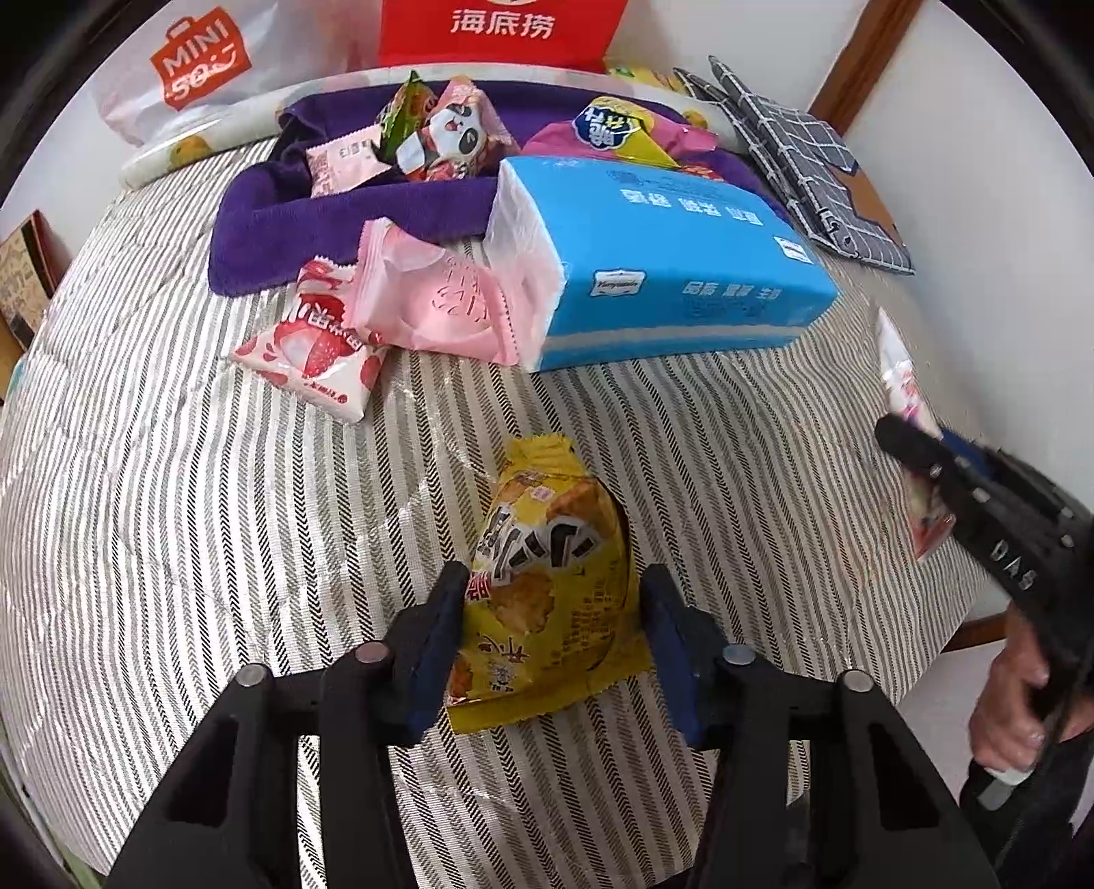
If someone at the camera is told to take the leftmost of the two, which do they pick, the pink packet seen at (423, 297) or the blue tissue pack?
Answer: the pink packet
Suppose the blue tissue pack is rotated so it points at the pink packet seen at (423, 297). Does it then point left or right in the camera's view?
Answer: left
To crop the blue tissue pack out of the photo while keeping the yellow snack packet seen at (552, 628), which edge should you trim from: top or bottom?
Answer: top
